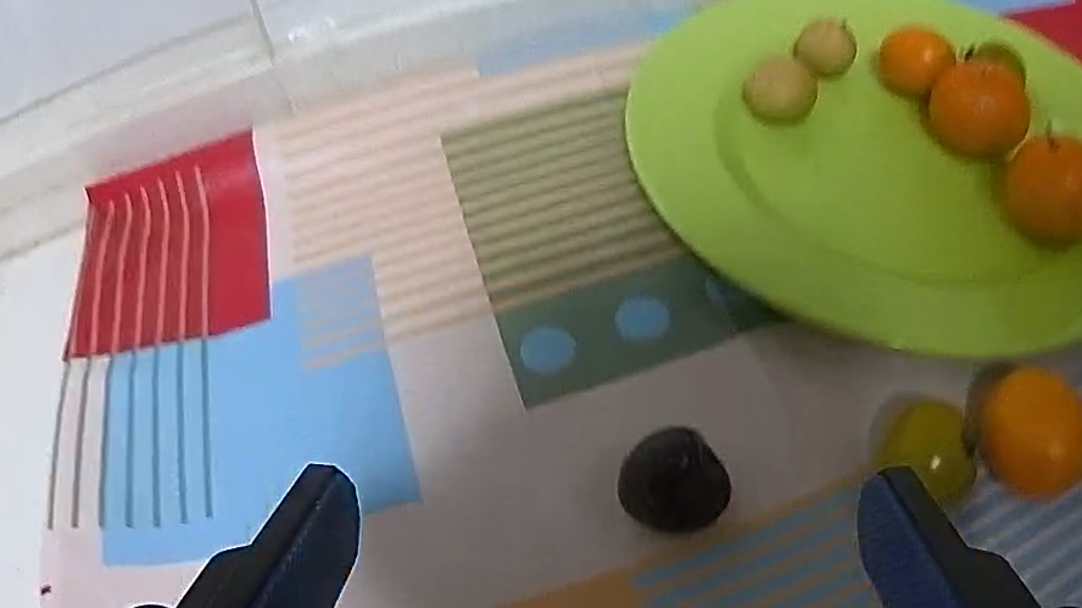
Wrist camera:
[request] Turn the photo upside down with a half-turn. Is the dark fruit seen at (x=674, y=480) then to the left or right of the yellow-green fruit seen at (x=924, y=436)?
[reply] right
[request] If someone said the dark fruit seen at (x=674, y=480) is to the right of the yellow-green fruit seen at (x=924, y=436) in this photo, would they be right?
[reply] no
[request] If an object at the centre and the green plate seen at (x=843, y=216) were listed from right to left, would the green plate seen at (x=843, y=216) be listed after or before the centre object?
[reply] before
